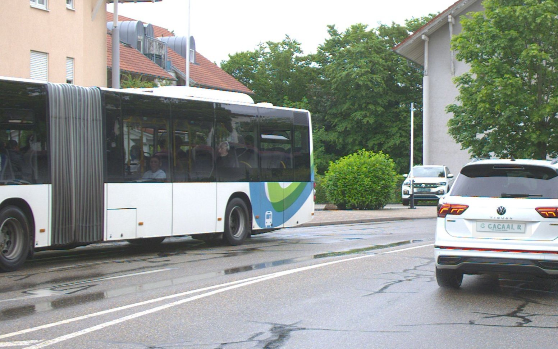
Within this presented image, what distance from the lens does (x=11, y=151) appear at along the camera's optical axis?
17782 mm

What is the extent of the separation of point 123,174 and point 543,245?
324 inches

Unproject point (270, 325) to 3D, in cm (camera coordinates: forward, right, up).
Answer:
(1188, -8, -144)

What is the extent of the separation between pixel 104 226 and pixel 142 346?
9.30m

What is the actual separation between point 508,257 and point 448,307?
0.90m

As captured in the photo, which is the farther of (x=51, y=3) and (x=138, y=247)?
(x=51, y=3)

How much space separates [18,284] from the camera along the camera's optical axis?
16.1m

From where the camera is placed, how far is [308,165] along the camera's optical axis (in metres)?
25.8

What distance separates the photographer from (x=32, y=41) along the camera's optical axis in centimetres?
4033

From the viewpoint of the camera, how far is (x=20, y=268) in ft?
58.1

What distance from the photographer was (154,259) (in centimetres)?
2035

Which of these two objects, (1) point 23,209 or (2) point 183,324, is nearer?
(2) point 183,324

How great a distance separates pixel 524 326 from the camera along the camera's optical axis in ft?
42.6

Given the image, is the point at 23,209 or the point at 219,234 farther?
the point at 219,234

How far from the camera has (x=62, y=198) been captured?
18.5 meters

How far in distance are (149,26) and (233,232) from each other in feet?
190

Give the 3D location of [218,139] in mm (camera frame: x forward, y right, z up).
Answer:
(26712, -1316, 750)

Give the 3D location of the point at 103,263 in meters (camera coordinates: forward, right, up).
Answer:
(19.33, -2.75, -1.39)

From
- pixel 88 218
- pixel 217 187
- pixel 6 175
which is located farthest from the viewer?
pixel 217 187

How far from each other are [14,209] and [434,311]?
22.5ft

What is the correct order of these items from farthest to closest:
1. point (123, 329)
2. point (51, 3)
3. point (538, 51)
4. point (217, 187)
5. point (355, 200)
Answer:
1. point (538, 51)
2. point (51, 3)
3. point (355, 200)
4. point (217, 187)
5. point (123, 329)

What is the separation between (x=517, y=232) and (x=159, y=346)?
5.24 metres

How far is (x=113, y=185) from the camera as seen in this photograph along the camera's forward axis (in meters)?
19.8
